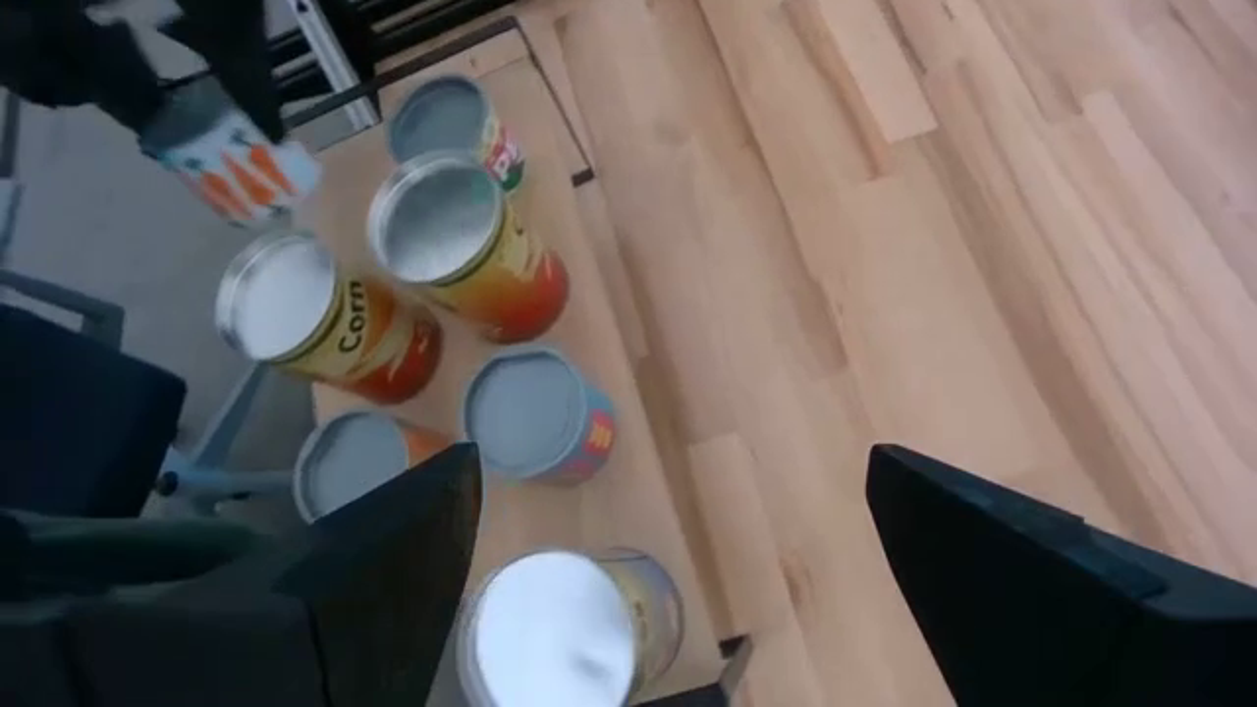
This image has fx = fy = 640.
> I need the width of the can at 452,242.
55 mm
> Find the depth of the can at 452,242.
289 mm
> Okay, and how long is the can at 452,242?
111 mm
